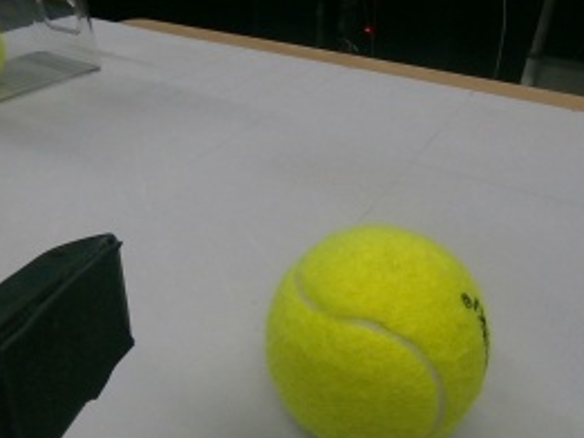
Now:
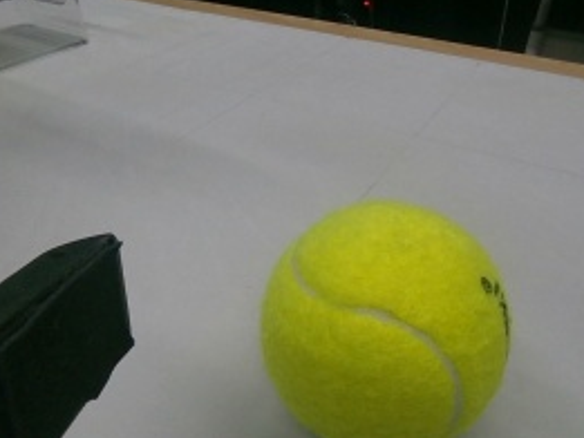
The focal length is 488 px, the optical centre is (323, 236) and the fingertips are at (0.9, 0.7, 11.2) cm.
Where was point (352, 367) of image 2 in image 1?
[347, 371]
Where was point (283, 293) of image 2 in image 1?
[286, 306]
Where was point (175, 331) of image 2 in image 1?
[183, 341]
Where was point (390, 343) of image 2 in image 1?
[380, 350]
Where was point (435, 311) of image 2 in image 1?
[420, 323]
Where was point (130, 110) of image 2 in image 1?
[141, 135]
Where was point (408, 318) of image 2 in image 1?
[396, 328]
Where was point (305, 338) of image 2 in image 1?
[306, 345]
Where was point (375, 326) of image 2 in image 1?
[367, 335]
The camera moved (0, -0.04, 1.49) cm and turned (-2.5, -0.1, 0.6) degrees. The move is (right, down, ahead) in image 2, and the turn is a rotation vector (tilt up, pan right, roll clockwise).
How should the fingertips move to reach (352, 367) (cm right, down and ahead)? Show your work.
Match in image 1: (347, 371)
Lens distortion: small
Corrected for the turn = (347, 371) rotated by (2.5, 0.1, -0.6) degrees = (349, 348)
Shift in y = 348 - 367 = -19 px
Pixels from centre = 348 - 236 = 112 px
Depth = (focal length * move down - pixels from centre * move ahead) / shift = (488 * (-0.04) - 112 * 1.49) / (-19) = (-19.52 - 166.88) / (-19) = -186.4 / (-19) = 9.8 cm
Right of the camera = (x - centre x) * depth / focal length = (352 - 323) * 9.8 / 488 = 0.6 cm
Down from the camera = (y - centre y) * depth / focal length = (367 - 236) * 9.8 / 488 = 2.6 cm
From the fingertips = (right, down, depth) - fingertips = (0.6, 2.6, 9.8) - (0.9, 0.7, 11.2) = (-0.3, 1.9, -1.4) cm
Is that point where the fingertips would close? maybe
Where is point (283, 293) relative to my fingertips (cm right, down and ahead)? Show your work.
Match in image 1: (286, 306)
Lens distortion: small
Corrected for the turn = (286, 306) rotated by (2.5, 0.1, -0.6) degrees = (288, 285)
Shift in y = 285 - 293 = -8 px, too small to triangulate
Estimated depth: about 11.6 cm
Right of the camera = (x - centre x) * depth / focal length = (283 - 323) * 11.6 / 488 = -1.0 cm
Down from the camera = (y - centre y) * depth / focal length = (293 - 236) * 11.6 / 488 = 1.4 cm
From the fingertips = (right, down, depth) - fingertips = (-1.0, 1.4, 11.6) - (0.9, 0.7, 11.2) = (-1.9, 0.7, 0.4) cm
Is that point where the fingertips would close? yes
